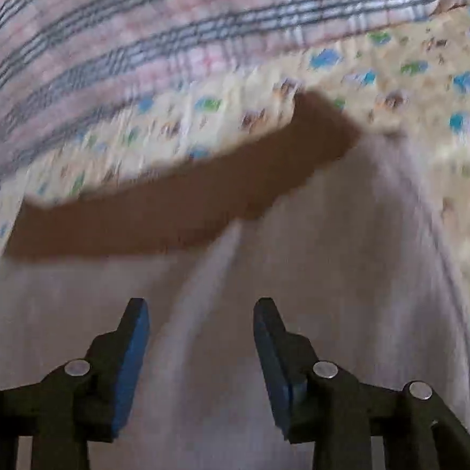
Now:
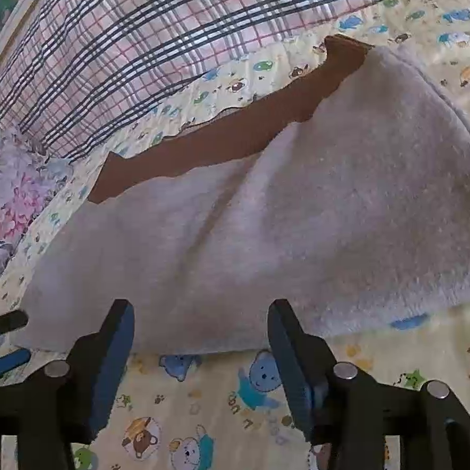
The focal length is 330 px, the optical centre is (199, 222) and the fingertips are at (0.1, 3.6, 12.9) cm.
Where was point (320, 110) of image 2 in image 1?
[276, 210]
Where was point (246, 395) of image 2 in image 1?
out of view
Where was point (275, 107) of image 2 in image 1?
[217, 187]
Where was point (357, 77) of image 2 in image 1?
[331, 175]
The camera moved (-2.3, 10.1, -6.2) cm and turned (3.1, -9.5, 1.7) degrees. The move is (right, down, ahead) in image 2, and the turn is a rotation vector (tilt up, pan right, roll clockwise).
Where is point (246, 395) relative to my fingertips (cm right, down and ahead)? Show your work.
Same point in image 1: out of view, so can't triangulate
Estimated depth: about 14.0 cm
Right of the camera: about 2.2 cm
Down from the camera: about 8.2 cm
From the fingertips = (right, down, depth) - fingertips = (2.2, 8.2, 14.0) - (0.1, 3.6, 12.9) = (2.1, 4.6, 1.1) cm
Between the fingers? no
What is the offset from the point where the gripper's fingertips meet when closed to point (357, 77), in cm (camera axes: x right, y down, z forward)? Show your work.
Same point in image 1: (331, 175)
Lens distortion: too large to triangulate
Estimated depth: about 22.1 cm
Right of the camera: about 12.5 cm
Down from the camera: about -11.4 cm
From the fingertips = (right, down, depth) - fingertips = (12.5, -11.4, 22.1) - (0.1, 3.6, 12.9) = (12.4, -15.0, 9.2) cm
Between the fingers? no
